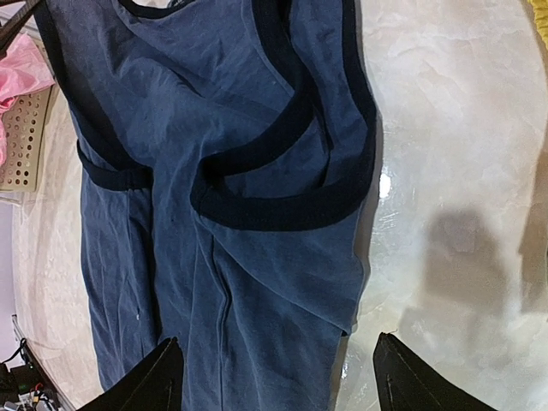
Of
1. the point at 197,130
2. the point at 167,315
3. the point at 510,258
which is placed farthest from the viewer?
the point at 167,315

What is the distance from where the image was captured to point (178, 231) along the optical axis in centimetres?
20.2

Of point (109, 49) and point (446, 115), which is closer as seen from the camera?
point (446, 115)

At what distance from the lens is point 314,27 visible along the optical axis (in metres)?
0.158

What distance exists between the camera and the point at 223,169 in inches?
6.89

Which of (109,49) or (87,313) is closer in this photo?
(109,49)

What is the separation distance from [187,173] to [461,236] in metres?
0.177

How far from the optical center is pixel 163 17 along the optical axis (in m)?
0.223

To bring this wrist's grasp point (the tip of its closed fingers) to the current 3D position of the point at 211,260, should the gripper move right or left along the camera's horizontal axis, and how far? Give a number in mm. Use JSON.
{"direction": "left", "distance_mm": 38}

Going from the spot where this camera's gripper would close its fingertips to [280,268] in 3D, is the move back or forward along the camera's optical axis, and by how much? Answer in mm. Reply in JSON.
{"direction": "forward", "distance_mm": 44}

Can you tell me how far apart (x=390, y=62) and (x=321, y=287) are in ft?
0.426

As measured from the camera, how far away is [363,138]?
146 mm

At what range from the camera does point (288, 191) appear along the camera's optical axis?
15.7cm

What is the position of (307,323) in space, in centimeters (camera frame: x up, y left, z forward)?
(-6.2, -1.7, 14.5)

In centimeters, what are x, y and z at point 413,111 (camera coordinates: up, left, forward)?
(5.0, -7.4, 14.1)

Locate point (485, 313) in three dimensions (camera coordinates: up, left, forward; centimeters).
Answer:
(-5.7, -10.9, 11.8)

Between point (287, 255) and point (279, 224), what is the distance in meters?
0.015

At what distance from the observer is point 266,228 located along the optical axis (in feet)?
0.452

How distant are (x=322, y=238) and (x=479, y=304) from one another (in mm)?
93

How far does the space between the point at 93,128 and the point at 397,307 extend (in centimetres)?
28.8

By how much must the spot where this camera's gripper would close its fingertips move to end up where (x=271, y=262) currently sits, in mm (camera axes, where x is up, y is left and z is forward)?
(25, 3, 45)

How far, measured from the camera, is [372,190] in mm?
150

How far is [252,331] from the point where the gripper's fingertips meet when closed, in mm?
68

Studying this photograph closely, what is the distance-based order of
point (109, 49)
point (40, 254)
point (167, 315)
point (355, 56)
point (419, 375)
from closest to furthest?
point (419, 375) → point (355, 56) → point (167, 315) → point (109, 49) → point (40, 254)

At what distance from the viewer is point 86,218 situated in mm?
248

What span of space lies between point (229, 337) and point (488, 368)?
0.157 metres
